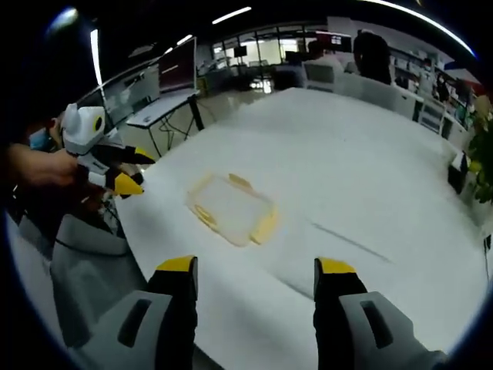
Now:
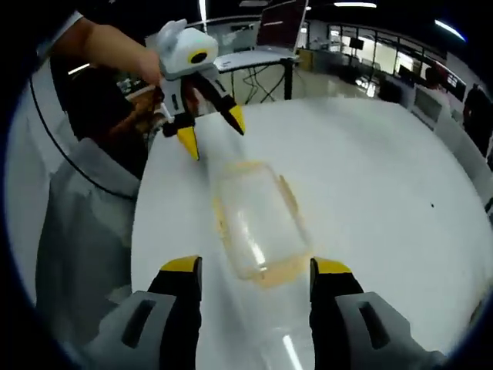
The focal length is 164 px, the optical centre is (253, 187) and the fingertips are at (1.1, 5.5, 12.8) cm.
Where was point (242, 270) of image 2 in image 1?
[237, 240]
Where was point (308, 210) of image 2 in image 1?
[258, 185]
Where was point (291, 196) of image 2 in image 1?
[243, 181]
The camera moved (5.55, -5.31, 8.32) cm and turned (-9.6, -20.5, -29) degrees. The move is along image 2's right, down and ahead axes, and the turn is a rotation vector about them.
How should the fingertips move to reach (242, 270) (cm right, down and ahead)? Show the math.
In image 1: (237, 240)
Lens distortion: too large to triangulate
Estimated depth ≈ 18.0 cm
Right of the camera ≈ -1.3 cm
Down from the camera ≈ 10.0 cm
Offset = (right, down, depth) - fingertips = (-1.3, 10.0, 18.0) - (1.1, 5.5, 12.8) = (-2.4, 4.5, 5.2) cm
Between the fingers? no
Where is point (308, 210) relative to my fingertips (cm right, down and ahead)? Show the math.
In image 1: (258, 185)
Lens distortion: small
Corrected for the turn = (258, 185) rotated by (9.6, 20.5, 29) degrees = (326, 175)
Shift in y = 175 - 210 = -35 px
Pixels from centre = 175 - 187 = -12 px
Depth = (focal length · move down - pixels from centre · move ahead) / shift = (164 · (-5.31) - (-12) · 8.32) / (-35) = (-870.84 - (-99.84)) / (-35) = -771 / (-35) = 22.0 cm
Right of the camera ≈ 7.8 cm
Down from the camera ≈ 3.2 cm
Offset = (right, down, depth) - fingertips = (7.8, 3.2, 22.0) - (1.1, 5.5, 12.8) = (6.7, -2.3, 9.2) cm
Between the fingers? no
